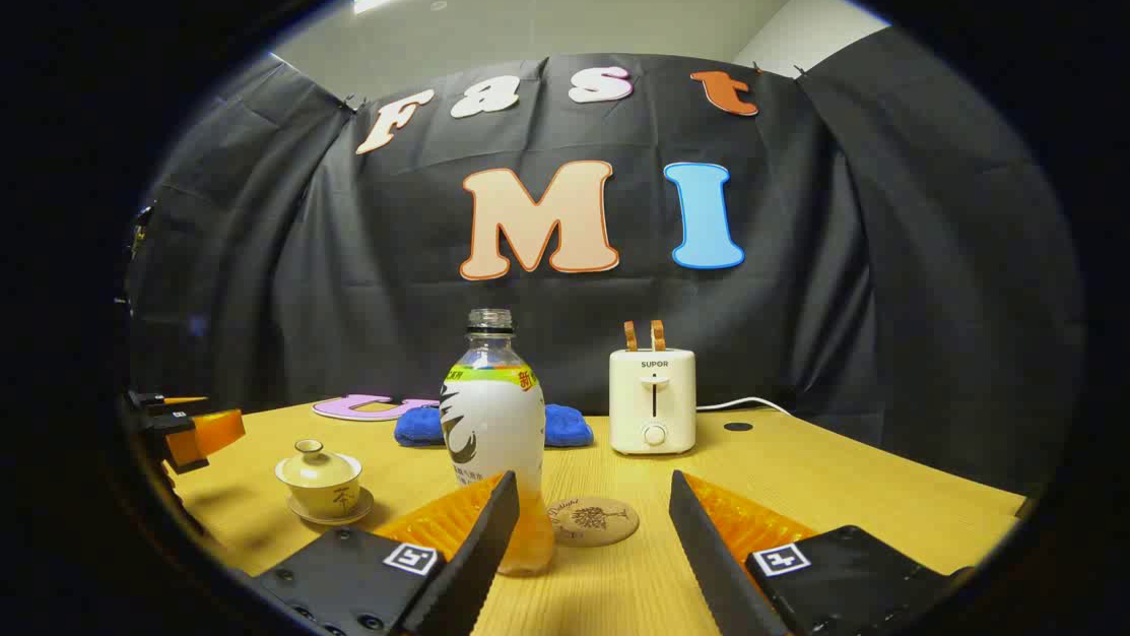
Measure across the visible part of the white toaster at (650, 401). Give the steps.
Actual size ≈ 12.8 cm
Edge pixels: (609, 401), (695, 401)
Size in the image = 695 - 609 = 86 px
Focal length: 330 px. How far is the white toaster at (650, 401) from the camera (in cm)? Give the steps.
Depth = focal length × actual size / size in the image = 330 × 12.8 / 86 = 49.1 cm
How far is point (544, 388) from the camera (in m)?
0.772
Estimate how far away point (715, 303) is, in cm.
72.2
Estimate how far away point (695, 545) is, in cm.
9.6
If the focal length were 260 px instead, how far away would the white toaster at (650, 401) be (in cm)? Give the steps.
Depth = focal length × actual size / size in the image = 260 × 12.8 / 86 = 38.7 cm
